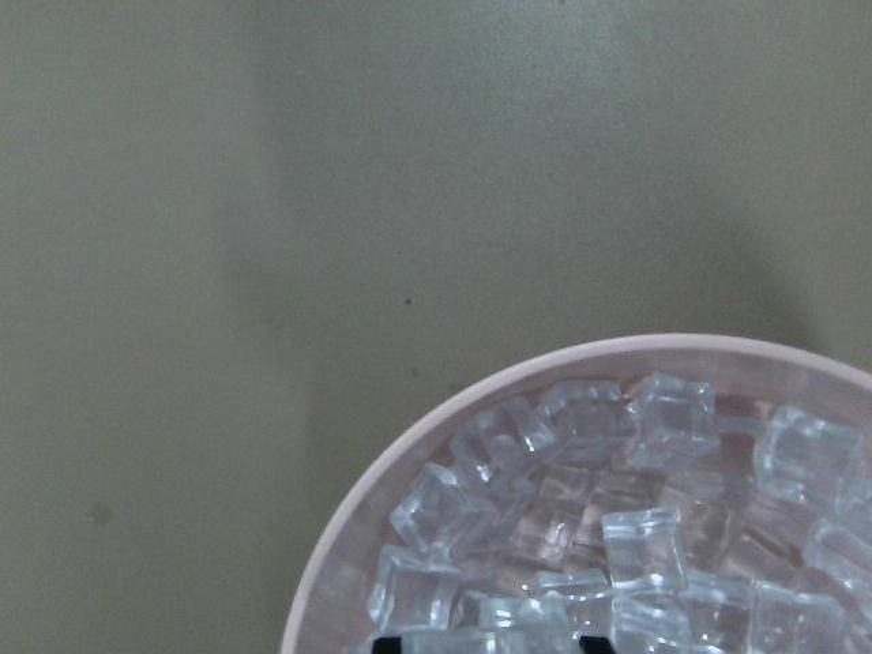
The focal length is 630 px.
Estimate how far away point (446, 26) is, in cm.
25.0
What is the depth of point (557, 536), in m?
0.20
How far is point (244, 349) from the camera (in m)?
0.26
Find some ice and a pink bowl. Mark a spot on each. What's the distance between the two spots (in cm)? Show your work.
Ice: at (643, 538), depth ≈ 20.2 cm
Pink bowl: at (329, 620), depth ≈ 18.1 cm
Offset in the image plane ≈ 9.9 cm
Depth offset = 20.2 - 18.1 = 2.1 cm
Straight-line distance = √(offset in the image plane² + depth offset²) = √(9.9² + 2.1²) = 10.1 cm
